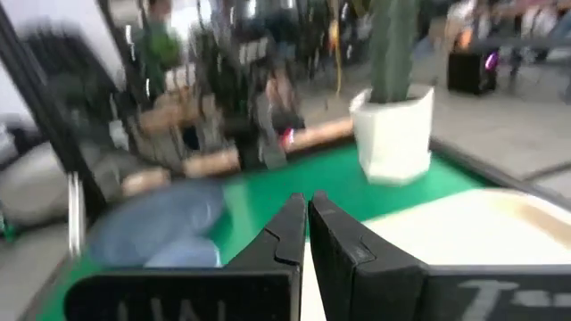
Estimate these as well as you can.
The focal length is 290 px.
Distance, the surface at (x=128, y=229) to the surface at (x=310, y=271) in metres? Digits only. 0.37
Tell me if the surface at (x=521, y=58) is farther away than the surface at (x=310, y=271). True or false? True
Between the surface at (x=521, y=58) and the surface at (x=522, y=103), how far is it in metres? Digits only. 0.55
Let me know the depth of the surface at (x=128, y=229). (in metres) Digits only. 0.54
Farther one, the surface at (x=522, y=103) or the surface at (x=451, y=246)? surface at (x=522, y=103)
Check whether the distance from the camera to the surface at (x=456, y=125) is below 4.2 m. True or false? True
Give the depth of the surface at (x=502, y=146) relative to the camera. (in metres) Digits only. 1.98
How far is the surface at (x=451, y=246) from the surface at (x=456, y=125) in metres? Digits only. 2.41
